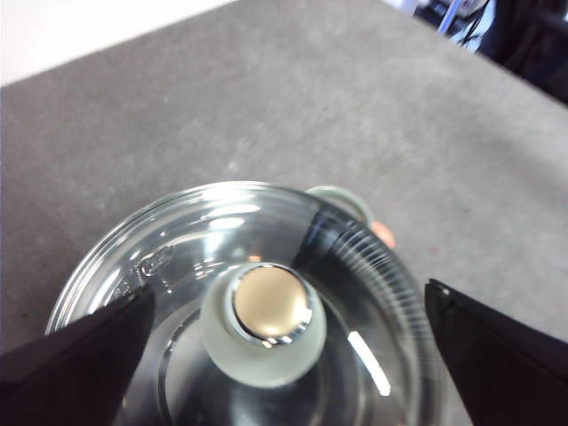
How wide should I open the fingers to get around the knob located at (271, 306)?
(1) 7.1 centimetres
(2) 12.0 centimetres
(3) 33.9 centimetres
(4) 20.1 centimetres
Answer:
(1) 7.1 centimetres
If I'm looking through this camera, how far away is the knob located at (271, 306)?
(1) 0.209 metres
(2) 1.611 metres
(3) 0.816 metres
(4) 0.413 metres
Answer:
(1) 0.209 metres
